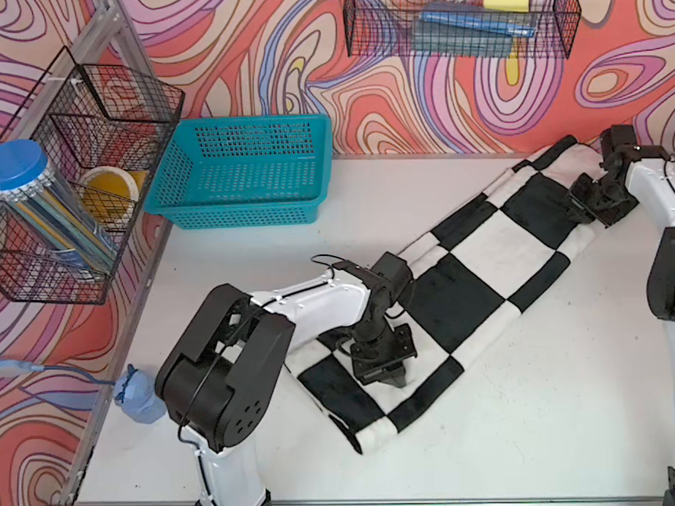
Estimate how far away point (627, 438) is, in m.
0.848
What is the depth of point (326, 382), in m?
0.877
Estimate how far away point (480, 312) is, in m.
0.957
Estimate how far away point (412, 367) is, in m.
0.899
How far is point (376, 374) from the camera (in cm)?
80.9
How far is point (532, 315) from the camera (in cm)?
97.4
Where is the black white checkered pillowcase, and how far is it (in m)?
(472, 271), 1.019 m
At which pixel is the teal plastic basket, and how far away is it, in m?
(283, 175), 1.194 m
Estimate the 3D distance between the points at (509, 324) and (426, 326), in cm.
15.2
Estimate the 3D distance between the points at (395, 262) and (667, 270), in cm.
37.2
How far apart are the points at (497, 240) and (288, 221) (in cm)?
41.9
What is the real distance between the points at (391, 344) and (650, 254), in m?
0.569
